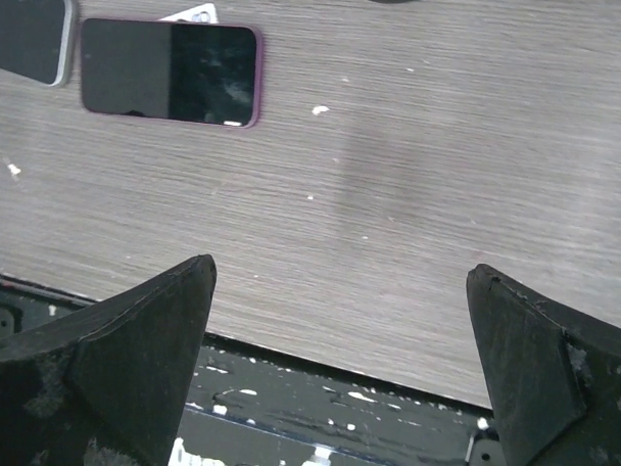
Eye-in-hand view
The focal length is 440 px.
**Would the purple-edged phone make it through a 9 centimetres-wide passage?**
yes

